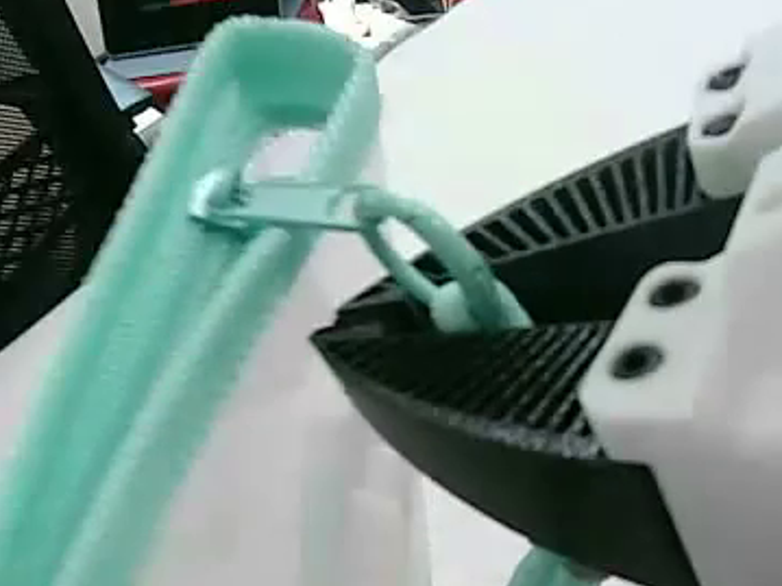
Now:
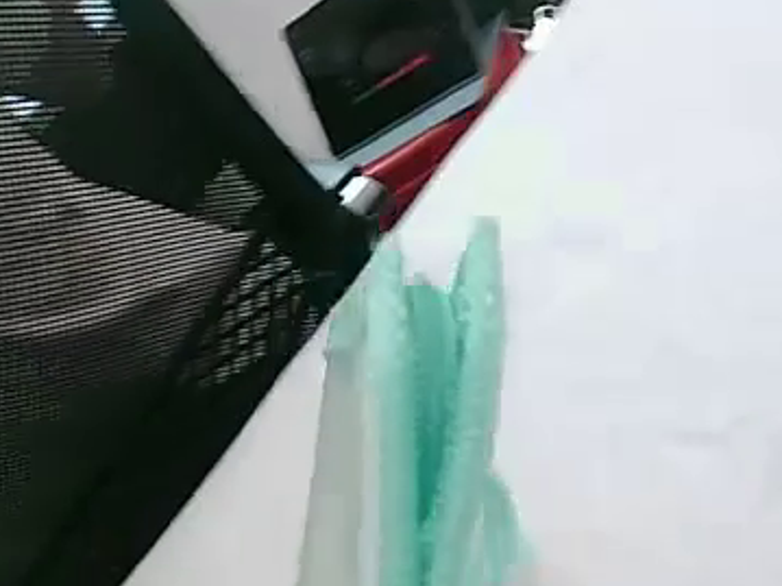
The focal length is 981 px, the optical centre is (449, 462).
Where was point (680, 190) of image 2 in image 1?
hidden
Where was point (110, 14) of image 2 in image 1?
out of view
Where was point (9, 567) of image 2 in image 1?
out of view
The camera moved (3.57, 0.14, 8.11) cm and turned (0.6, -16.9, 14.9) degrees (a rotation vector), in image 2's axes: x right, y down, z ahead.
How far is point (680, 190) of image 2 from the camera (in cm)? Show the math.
In image 1: hidden, so can't triangulate
Depth ≈ 34.2 cm
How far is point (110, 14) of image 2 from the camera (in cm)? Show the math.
In image 1: out of view, so can't triangulate
Depth ≈ 62.9 cm
